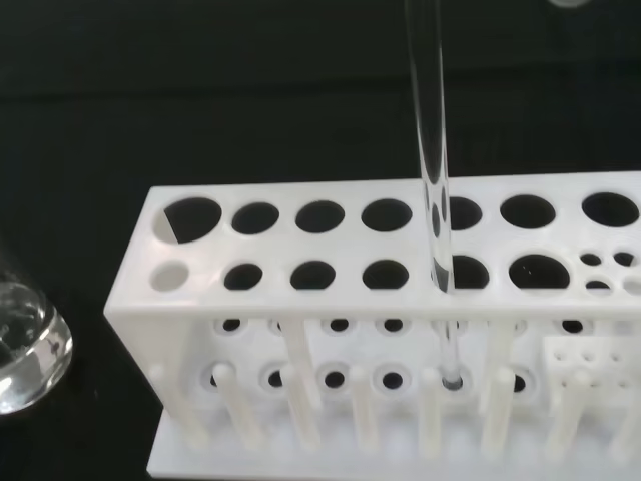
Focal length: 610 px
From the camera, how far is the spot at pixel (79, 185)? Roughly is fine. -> approximately 428 mm
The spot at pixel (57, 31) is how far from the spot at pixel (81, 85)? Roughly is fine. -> approximately 108 mm
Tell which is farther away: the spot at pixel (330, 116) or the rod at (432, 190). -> the spot at pixel (330, 116)
